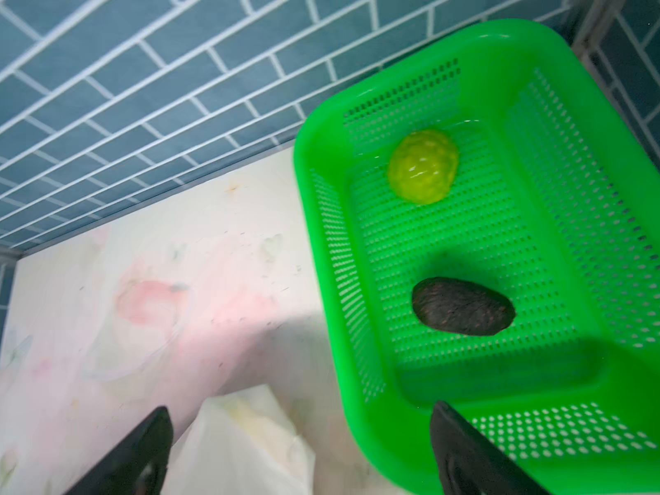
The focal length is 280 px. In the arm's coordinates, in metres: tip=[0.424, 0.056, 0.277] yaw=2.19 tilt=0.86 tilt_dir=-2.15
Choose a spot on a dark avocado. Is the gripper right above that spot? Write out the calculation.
Dark avocado: pixel (456, 306)
Spot straight below the gripper: (376, 374)
Offset right in the image ≈ 0.081 m
Offset up in the image ≈ 0.059 m
Image right, in the arm's axes = (cos(yaw), sin(yaw)) = (cos(2.19), sin(2.19)) = (-0.580, 0.814)
Image up, in the arm's axes = (-sin(yaw), cos(yaw)) = (-0.814, -0.580)
Move = offset right · image right + offset up · image up = 0.081 · (-0.580, 0.814) + 0.059 · (-0.814, -0.580) = (-0.095, 0.032) m
Target = tip + move = (0.424, 0.056) + (-0.095, 0.032) = (0.329, 0.088) m
Length of the move = √((-0.095)² + 0.032²) = 0.100 m
Lined up (within 0.02 m)? 0.100 ≥ 0.02, so no
